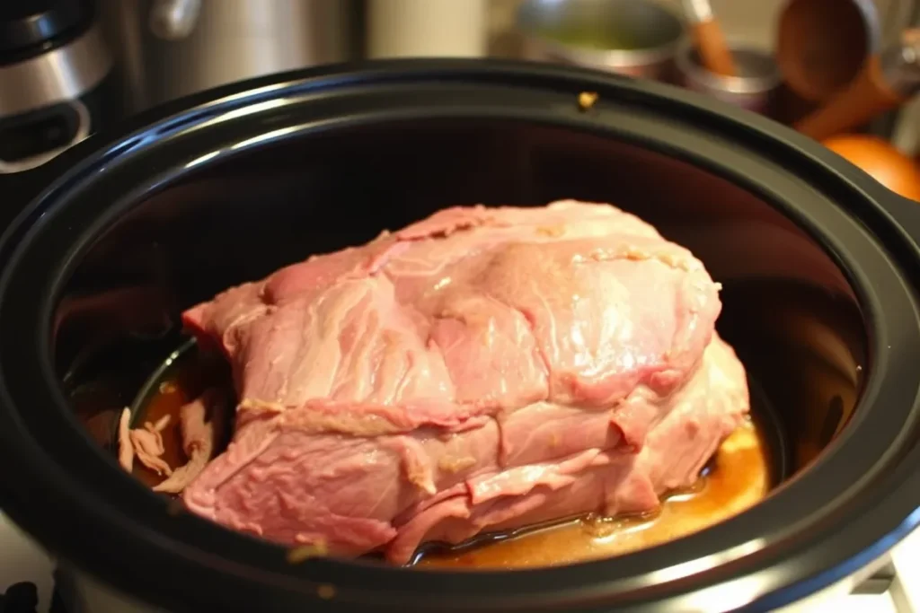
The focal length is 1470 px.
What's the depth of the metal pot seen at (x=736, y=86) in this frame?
I'd say 150.0 cm.
